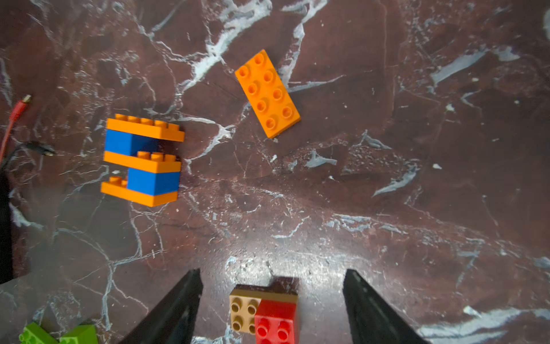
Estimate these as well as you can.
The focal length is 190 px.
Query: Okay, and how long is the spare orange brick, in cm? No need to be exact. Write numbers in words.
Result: seven centimetres
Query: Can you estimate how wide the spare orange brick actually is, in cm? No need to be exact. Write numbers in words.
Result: three centimetres
